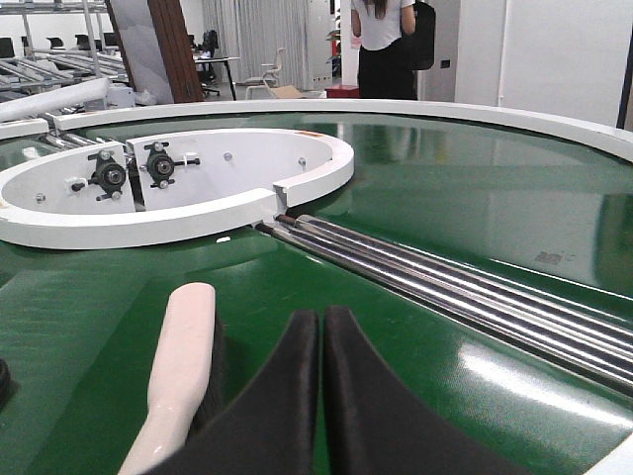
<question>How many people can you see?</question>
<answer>One person</answer>
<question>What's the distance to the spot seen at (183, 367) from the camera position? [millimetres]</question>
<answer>about 304 millimeters</answer>
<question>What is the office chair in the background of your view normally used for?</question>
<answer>It is normally used for sitting on.</answer>
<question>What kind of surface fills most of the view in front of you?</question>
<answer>A shiny dark green surface</answer>
